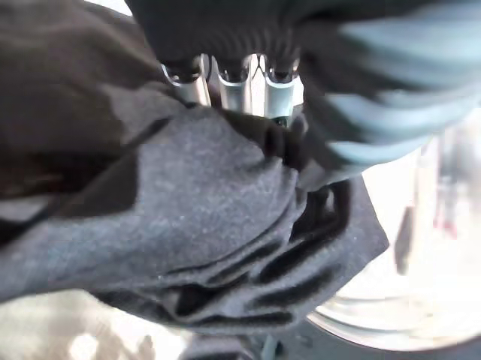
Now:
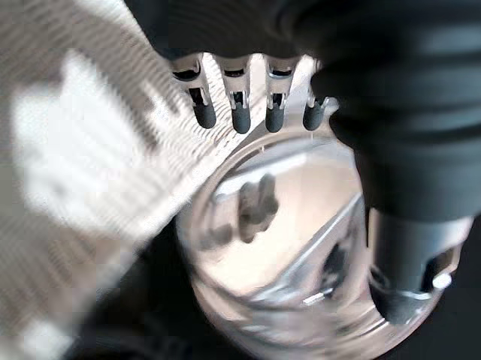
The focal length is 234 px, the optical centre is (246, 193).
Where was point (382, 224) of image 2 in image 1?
on the gripper
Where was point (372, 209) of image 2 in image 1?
on the gripper
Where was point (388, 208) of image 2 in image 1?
on the gripper
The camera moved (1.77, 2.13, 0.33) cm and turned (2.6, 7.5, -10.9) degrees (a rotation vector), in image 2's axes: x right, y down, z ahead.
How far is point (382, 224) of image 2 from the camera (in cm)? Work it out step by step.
In image 1: it moves with the camera, so can't triangulate
Estimated depth ≈ 7.0 cm
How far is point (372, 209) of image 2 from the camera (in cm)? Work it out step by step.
In image 1: it moves with the camera, so can't triangulate
Estimated depth ≈ 7.1 cm
